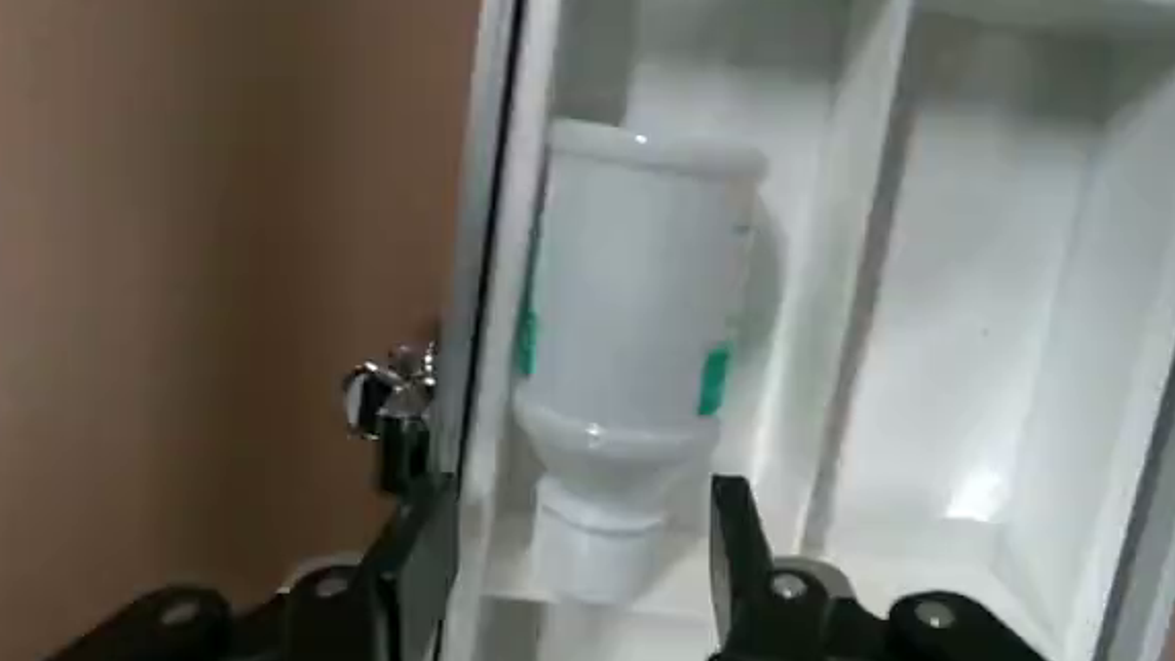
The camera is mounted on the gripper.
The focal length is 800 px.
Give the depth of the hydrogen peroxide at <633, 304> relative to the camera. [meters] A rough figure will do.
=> 0.15 m.
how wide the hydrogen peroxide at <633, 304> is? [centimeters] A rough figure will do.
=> 4 cm.
